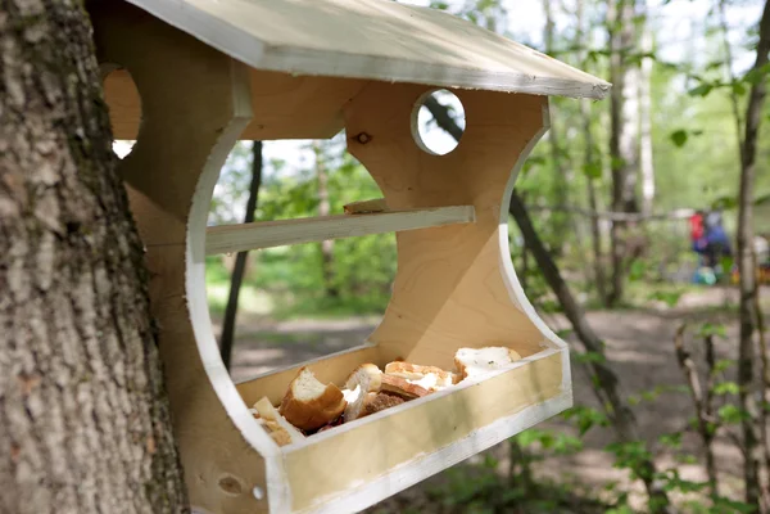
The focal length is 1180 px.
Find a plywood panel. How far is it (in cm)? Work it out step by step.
Position in the image: (458, 253)
Edges: (427, 89), (451, 364)
Size in the image = √((451 − 427)² + (364 − 89)²) = 276 px
Physical size ≈ 25.5 cm
Depth = focal length × physical size / size in the image = 1180 × 25.5 / 276 = 109.0 cm
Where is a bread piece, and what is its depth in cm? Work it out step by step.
Position in the image: (421, 375)
Edges: (385, 366), (456, 382)
Size in the image = √((456 − 385)² + (382 − 366)²) = 73 px
Physical size ≈ 6.4 cm
Depth = focal length × physical size / size in the image = 1180 × 6.4 / 73 = 103.5 cm
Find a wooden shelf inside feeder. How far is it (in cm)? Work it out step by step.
Position in the image: (329, 229)
Edges: (205, 242), (472, 213)
Size in the image = √((472 − 205)² + (242 − 213)²) = 269 px
Physical size ≈ 19.7 cm
Depth = focal length × physical size / size in the image = 1180 × 19.7 / 269 = 86.4 cm
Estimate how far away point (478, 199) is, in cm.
106.5
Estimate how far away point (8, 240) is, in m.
0.709
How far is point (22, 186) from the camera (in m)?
0.712
